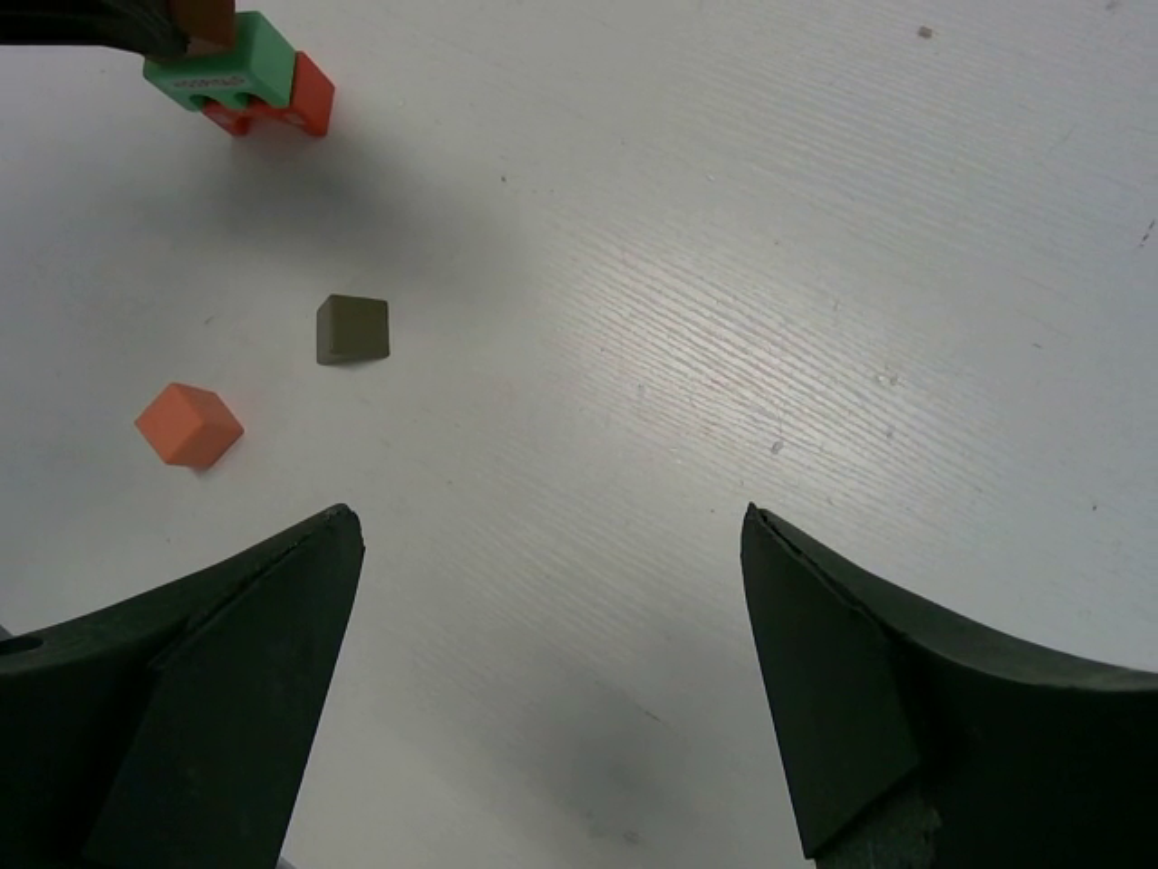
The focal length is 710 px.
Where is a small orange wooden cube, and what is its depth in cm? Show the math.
Pixel: (187, 424)
Opposite edges: (159, 397), (219, 457)
Span in the image = sqrt((219 - 159)**2 + (457 - 397)**2) = 85 px
Real span ~ 4.0 cm
Depth = focal length * real span / span in the image = 710 * 4.0 / 85 = 33.4 cm
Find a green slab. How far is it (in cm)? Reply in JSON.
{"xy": [259, 64], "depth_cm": 32.1}
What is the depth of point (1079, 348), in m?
0.288
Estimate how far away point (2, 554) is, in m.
0.391
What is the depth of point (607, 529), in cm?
32.1
